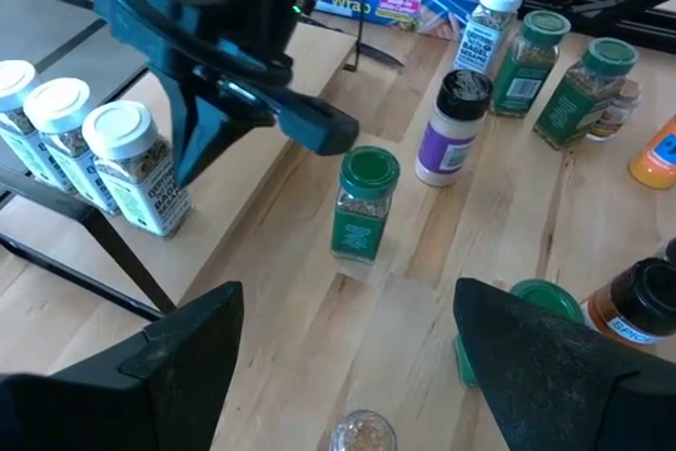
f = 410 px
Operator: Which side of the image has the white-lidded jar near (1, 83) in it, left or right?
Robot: left
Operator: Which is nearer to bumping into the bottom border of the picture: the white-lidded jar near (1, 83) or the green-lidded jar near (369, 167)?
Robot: the green-lidded jar
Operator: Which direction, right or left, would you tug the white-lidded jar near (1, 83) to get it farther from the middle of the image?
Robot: left
